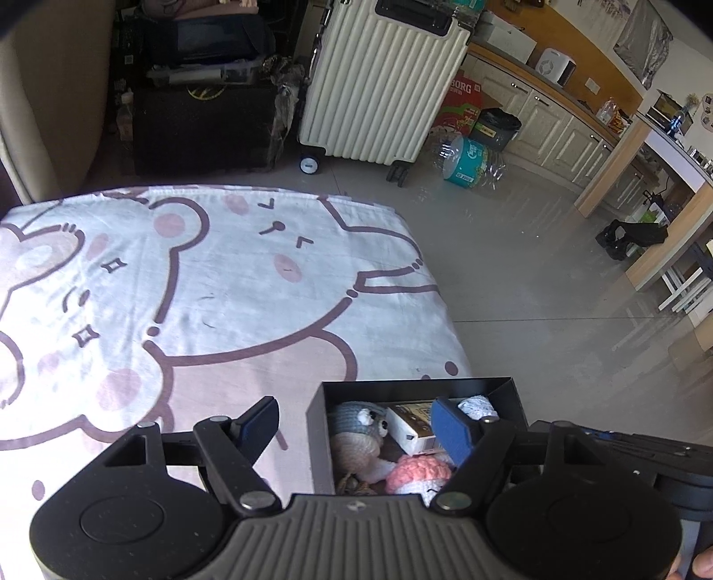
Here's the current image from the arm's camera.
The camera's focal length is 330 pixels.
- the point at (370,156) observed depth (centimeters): 85.4
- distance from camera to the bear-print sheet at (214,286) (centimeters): 34.8
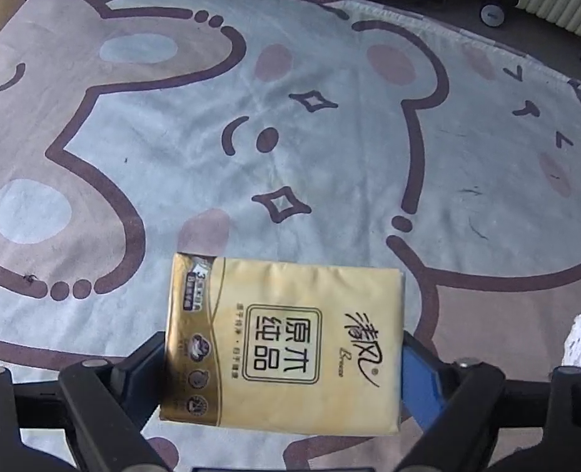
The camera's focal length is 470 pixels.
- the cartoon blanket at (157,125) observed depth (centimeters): 31.7
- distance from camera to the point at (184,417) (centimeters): 12.4
